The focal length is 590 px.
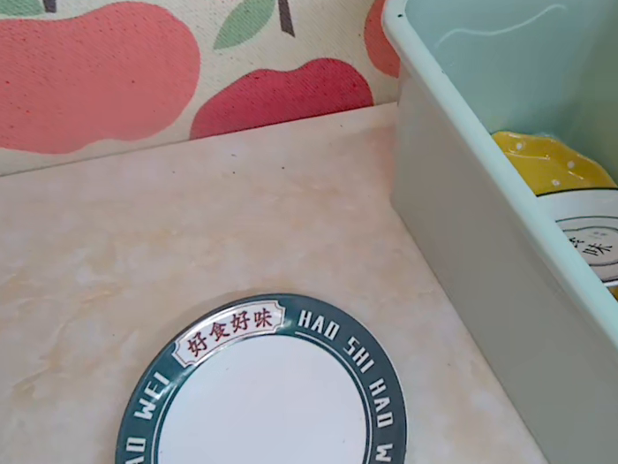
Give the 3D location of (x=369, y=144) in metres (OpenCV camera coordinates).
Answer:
(0.062, -0.080, 0.572)

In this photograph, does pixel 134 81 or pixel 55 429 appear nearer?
pixel 55 429

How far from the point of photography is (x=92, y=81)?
0.519m

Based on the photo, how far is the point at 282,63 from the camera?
55.8 centimetres

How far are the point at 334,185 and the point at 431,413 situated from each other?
20.7 cm

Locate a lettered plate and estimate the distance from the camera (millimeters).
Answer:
[262,443], 427 millimeters

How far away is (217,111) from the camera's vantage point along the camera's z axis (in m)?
0.578

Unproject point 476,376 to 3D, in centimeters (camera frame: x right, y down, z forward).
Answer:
(13.0, 10.3, 44.7)

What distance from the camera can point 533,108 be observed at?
20.99 inches

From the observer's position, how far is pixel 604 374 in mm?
289

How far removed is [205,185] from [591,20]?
36.5 cm

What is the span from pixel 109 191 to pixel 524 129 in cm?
37.7

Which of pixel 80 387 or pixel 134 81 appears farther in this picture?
pixel 134 81

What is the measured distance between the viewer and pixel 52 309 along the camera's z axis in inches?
19.03

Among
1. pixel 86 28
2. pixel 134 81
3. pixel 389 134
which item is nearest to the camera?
pixel 86 28

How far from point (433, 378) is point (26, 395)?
0.272m

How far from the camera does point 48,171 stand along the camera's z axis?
551 mm

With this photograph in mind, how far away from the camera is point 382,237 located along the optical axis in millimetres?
515
